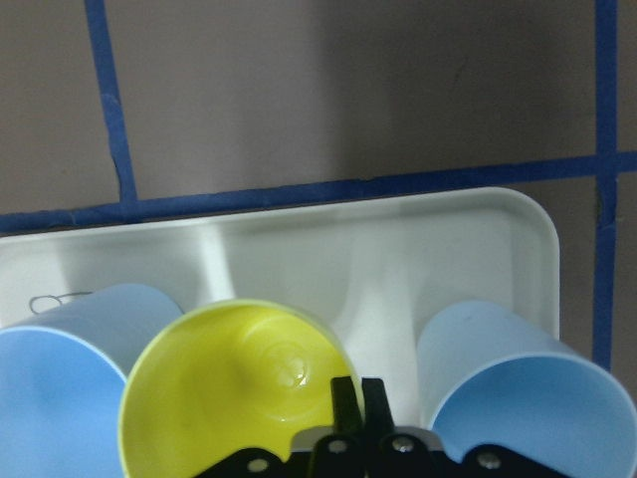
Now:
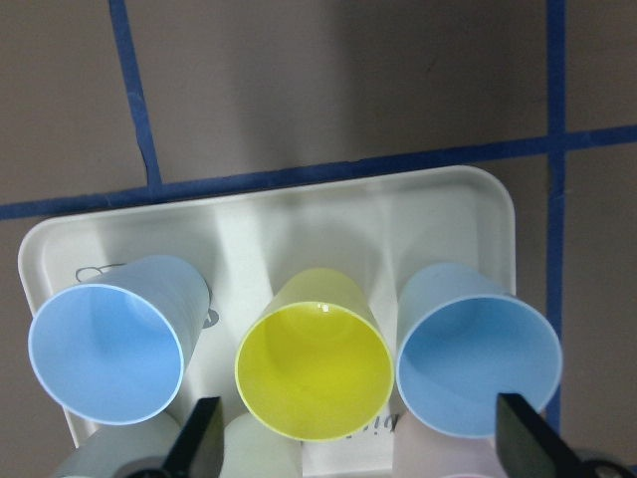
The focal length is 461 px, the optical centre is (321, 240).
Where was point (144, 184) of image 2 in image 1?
[117, 200]
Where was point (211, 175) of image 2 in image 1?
[196, 191]
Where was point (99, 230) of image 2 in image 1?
[60, 253]
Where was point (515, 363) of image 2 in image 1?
[566, 434]
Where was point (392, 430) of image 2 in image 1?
out of view
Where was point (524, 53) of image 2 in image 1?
[570, 56]
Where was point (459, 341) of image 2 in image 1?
[489, 397]
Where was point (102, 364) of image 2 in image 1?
[47, 422]
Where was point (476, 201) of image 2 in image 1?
[511, 230]
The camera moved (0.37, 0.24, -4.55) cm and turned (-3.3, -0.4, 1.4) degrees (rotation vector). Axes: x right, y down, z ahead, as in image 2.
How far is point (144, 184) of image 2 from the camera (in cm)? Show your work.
Same point in image 1: (117, 200)
Lens distortion: small
Corrected for the turn = (117, 200) rotated by (3.3, 0.4, -1.4) degrees = (118, 178)
Disparity in x = 118 - 144 = -26 px
Pixels from centre = 118 - 321 = -203 px
Depth = (focal length · move right - pixels from centre · move ahead) / disparity = (461 · 0.37 - (-203) · (-4.55)) / (-26) = (170.57 - 923.65) / (-26) = -753.08 / (-26) = 29.0 cm
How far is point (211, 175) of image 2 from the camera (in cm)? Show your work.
Same point in image 1: (196, 191)
Lens distortion: small
Corrected for the turn = (196, 191) rotated by (3.3, 0.4, -1.4) degrees = (197, 167)
Disparity in x = 197 - 211 = -14 px
Pixels from centre = 197 - 321 = -124 px
Depth = (focal length · move right - pixels from centre · move ahead) / disparity = (461 · 0.37 - (-124) · (-4.55)) / (-14) = (170.57 - 564.2) / (-14) = -393.63 / (-14) = 28.1 cm
